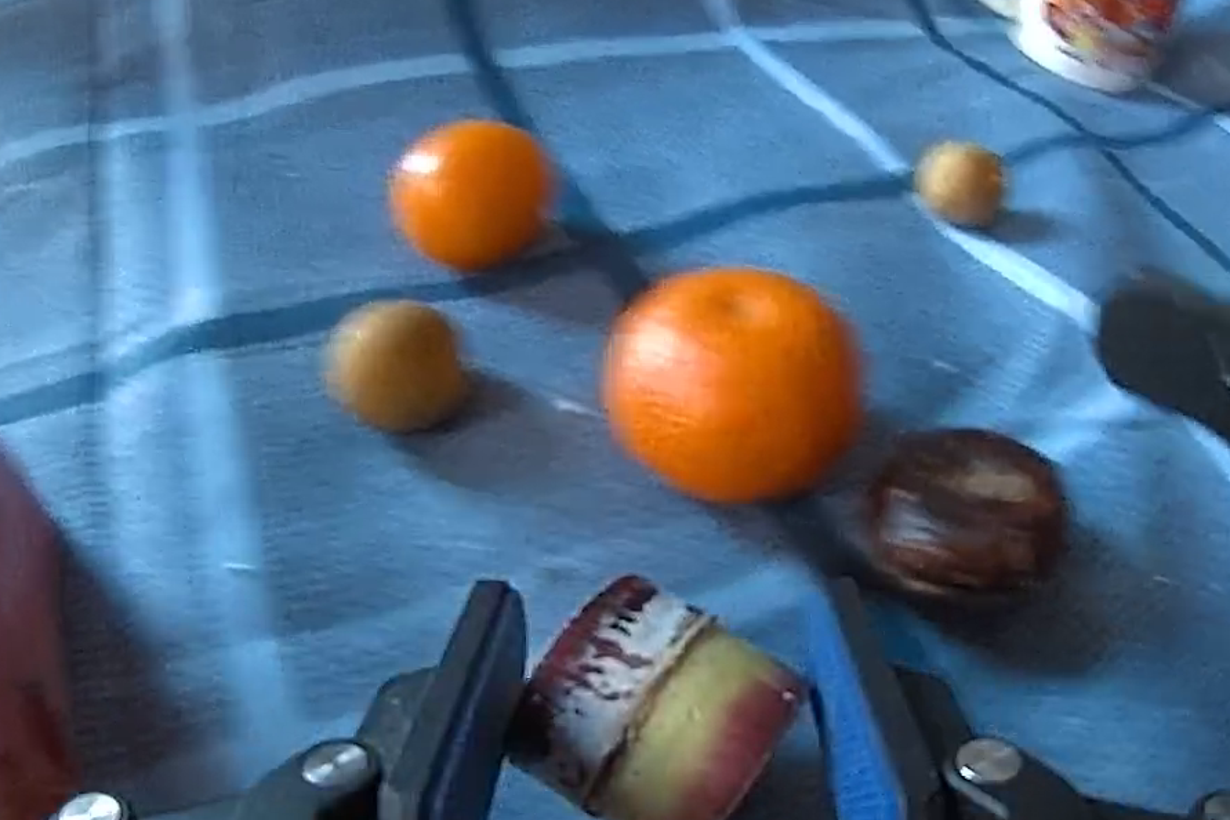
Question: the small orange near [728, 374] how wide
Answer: Maybe 4.7 cm.

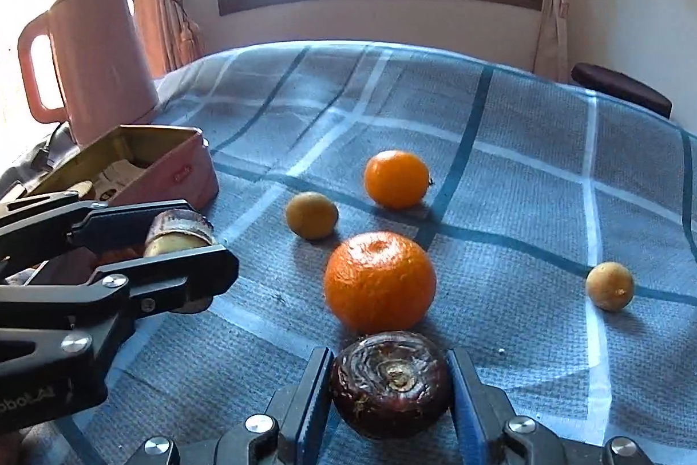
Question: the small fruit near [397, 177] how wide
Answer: Maybe 4.0 cm.

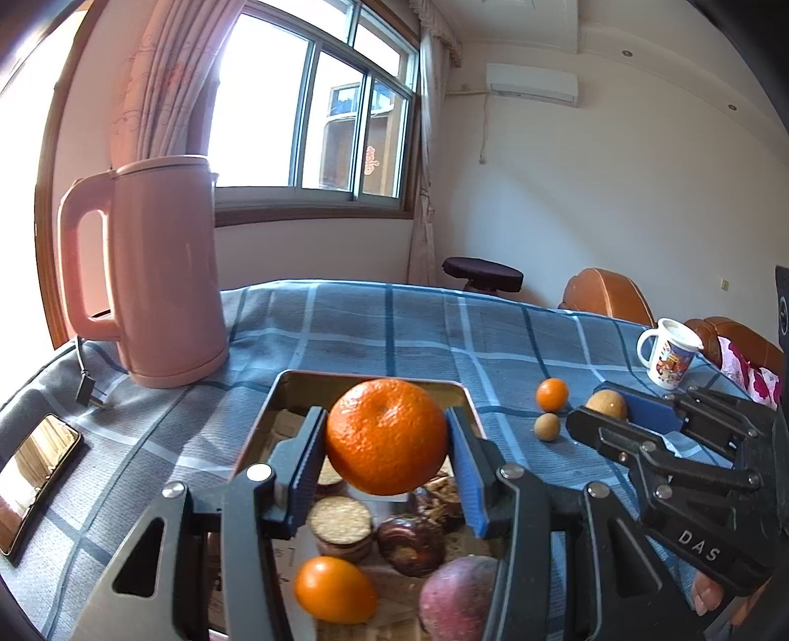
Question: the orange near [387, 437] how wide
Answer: Maybe 4.3 cm.

